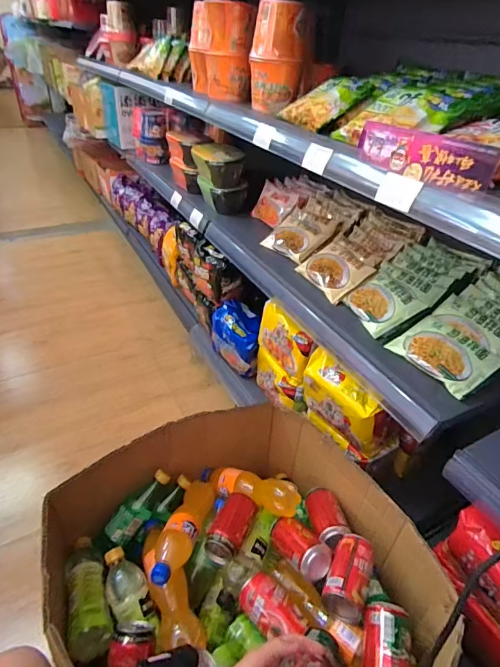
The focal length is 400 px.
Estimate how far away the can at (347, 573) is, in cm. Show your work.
Edge pixels: (358, 535), (338, 618)
Physical span ≈ 14.0 cm
Span in pixels = √((358 - 338)² + (618 - 535)²) = 85 px
Depth = focal length × physical span / span in pixels = 400 × 14.0 / 85 = 65.9 cm
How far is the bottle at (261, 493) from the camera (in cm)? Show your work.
Edge pixels: (207, 471), (301, 503)
Physical span ≈ 19.9 cm
Span in pixels = √((301 - 207)² + (503 - 471)²) = 99 px
Depth = focal length × physical span / span in pixels = 400 × 19.9 / 99 = 80.4 cm
